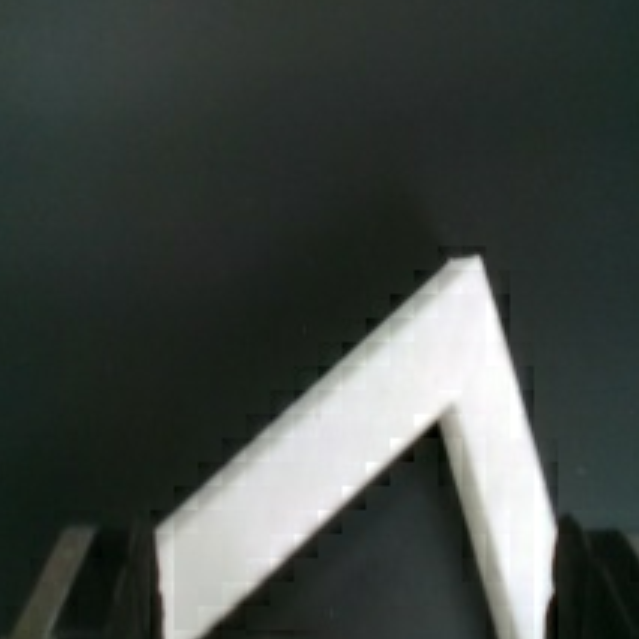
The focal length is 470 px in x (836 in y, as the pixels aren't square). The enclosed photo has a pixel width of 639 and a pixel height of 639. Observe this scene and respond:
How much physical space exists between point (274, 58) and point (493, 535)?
0.126 metres

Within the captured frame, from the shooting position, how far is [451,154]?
0.187 meters

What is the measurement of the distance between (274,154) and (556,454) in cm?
13.2

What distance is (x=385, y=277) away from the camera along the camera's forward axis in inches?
7.35

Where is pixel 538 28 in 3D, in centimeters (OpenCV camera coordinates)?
(8.7, -6.5, 18.9)

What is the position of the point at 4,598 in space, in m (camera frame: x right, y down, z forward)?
(-0.118, 0.059, 0.179)

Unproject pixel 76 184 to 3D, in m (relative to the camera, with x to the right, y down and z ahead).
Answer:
(-0.090, -0.028, 0.178)

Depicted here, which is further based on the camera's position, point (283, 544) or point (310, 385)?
point (310, 385)

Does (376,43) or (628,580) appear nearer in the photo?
(628,580)

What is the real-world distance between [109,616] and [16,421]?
0.137 meters

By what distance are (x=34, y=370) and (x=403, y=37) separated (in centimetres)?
15.7

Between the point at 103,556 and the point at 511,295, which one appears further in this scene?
the point at 511,295

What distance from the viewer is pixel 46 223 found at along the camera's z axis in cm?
17.7

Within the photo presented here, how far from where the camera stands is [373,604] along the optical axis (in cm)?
18.9

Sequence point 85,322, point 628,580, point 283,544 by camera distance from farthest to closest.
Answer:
point 85,322, point 283,544, point 628,580

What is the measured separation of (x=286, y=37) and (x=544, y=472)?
0.466 feet

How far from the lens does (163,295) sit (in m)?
0.181

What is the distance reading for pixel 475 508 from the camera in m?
0.173

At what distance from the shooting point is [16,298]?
0.177 m

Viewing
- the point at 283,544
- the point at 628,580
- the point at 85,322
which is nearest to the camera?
the point at 628,580

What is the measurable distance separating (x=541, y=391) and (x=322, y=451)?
96 millimetres

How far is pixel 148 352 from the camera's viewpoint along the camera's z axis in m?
0.181

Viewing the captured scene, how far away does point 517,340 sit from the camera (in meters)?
0.191
